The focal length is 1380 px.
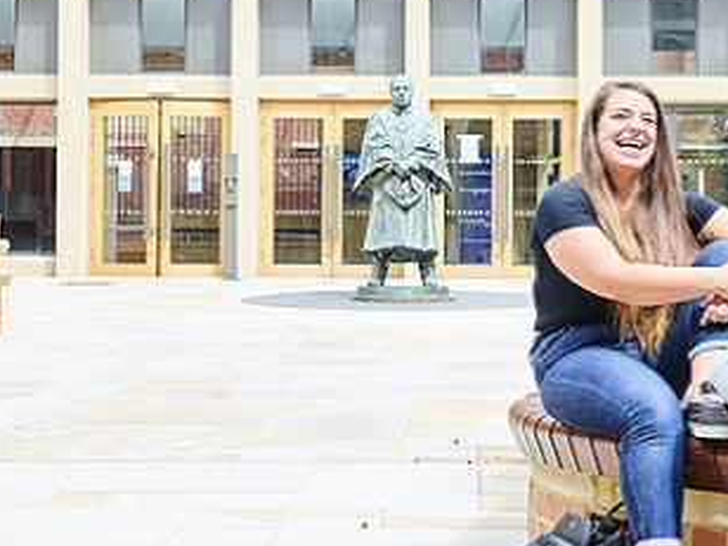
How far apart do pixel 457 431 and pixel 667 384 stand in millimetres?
4079

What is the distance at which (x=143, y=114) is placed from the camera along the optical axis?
28.1m

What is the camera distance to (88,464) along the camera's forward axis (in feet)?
22.7

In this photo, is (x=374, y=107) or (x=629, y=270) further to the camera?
(x=374, y=107)

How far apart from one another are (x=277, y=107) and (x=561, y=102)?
572 cm

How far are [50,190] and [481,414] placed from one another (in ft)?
68.9

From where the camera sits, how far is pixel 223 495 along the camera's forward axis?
613 cm

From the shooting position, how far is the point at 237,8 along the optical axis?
27.6 metres

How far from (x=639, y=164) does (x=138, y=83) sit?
2484 centimetres

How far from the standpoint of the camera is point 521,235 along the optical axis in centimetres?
2767

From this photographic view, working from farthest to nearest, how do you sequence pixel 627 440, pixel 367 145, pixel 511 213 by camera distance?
pixel 511 213 → pixel 367 145 → pixel 627 440

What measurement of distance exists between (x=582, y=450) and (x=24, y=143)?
25.7m

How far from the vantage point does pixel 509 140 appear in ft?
90.9

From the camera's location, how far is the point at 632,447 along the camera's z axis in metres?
3.57

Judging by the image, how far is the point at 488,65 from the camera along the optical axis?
28.1m

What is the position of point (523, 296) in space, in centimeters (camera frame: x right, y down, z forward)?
(241, 36, 2071)

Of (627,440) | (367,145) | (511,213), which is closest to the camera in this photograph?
(627,440)

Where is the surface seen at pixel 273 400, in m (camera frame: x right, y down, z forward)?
(-0.60, 0.85, 9.21)

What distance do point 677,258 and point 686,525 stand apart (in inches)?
29.7

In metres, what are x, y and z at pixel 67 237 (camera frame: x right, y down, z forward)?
(-5.85, -0.70, 27.65)

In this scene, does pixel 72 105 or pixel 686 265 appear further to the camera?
pixel 72 105

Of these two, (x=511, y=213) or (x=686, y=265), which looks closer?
(x=686, y=265)

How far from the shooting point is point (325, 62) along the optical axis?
2829 cm
